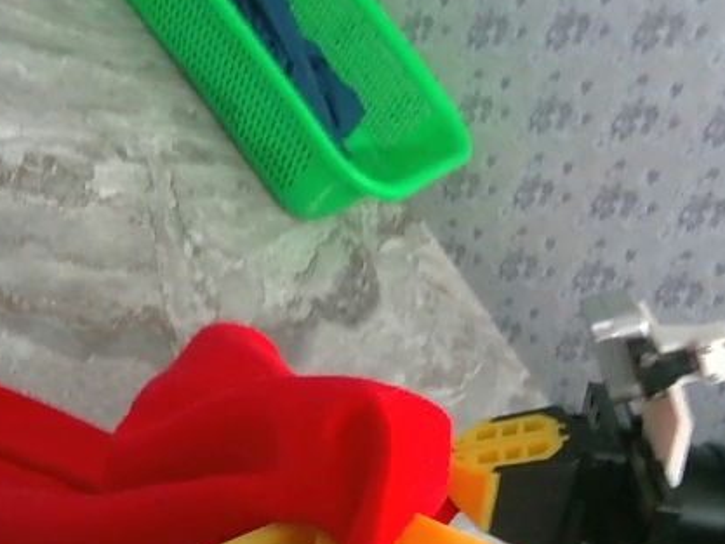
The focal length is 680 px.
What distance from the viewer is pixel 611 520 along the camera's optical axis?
12.09 inches

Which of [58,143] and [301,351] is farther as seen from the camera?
[301,351]

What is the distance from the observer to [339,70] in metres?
0.765

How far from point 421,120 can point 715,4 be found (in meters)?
0.294

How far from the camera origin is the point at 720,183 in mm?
676

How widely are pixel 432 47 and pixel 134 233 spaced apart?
454mm

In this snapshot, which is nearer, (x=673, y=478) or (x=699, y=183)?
(x=673, y=478)

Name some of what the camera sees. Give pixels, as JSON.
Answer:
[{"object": "t-shirt", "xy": [249, 430]}]

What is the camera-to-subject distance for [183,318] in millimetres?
468

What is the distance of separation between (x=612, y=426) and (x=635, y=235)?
0.451 meters

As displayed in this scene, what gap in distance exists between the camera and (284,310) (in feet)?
1.775

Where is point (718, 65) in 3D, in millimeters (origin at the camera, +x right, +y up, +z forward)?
(335, 195, 652)

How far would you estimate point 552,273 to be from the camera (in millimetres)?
786

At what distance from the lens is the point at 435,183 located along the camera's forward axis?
83.0cm

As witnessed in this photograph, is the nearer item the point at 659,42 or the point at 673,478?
the point at 673,478

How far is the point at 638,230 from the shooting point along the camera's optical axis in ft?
2.381

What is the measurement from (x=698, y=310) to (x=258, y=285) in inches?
18.48

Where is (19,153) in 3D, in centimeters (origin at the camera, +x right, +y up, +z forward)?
(-22.8, 7.9, 44.7)
